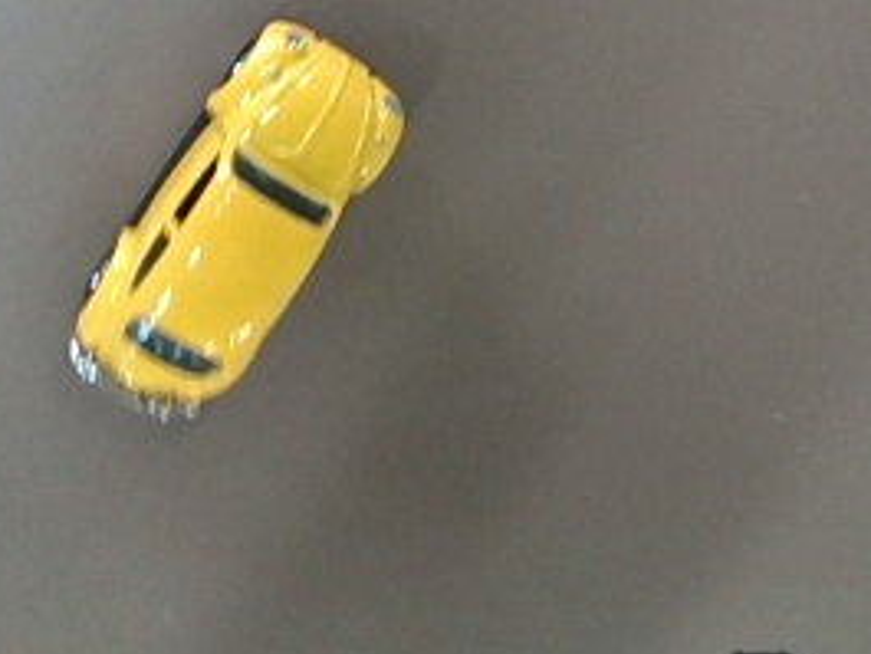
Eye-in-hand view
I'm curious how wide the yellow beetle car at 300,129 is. 0.046 meters
